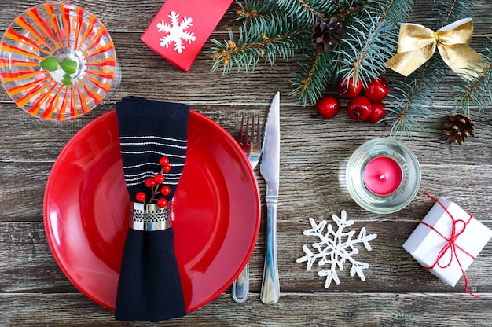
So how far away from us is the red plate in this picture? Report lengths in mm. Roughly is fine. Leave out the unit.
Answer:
689
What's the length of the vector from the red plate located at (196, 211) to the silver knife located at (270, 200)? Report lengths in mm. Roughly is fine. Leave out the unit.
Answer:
79
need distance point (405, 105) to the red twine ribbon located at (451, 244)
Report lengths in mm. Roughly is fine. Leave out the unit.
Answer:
150
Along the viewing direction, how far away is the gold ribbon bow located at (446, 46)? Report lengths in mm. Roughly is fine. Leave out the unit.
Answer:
657
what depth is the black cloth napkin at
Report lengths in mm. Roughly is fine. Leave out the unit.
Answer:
643
